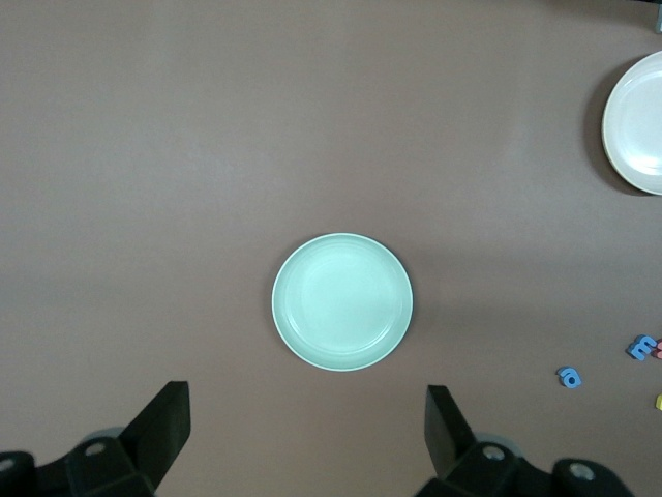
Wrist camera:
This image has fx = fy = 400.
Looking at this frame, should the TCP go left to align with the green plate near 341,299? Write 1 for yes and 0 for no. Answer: 0
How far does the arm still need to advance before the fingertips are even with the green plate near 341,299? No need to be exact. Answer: approximately 0.43 metres
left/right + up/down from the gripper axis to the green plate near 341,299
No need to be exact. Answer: 0.02 metres to the right / 0.04 metres down
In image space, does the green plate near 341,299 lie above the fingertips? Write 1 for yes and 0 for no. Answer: 1
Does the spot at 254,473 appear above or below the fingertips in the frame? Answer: below
